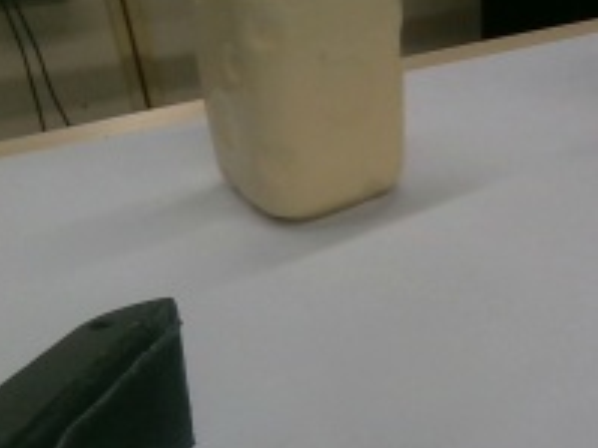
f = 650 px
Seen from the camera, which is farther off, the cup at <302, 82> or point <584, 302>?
the cup at <302, 82>
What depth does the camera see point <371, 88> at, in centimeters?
30.8 centimeters
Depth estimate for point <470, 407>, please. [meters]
0.207 meters
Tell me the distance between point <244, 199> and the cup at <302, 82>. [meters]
0.085 meters
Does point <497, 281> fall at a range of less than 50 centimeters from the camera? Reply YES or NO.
YES
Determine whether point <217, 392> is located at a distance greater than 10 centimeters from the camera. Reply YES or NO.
YES
